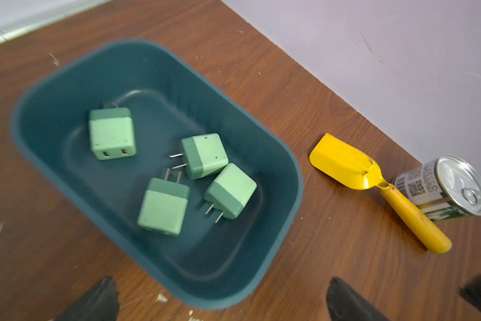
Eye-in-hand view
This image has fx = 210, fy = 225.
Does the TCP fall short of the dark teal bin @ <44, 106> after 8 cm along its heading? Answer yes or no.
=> yes
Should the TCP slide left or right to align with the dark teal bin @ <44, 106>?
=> left
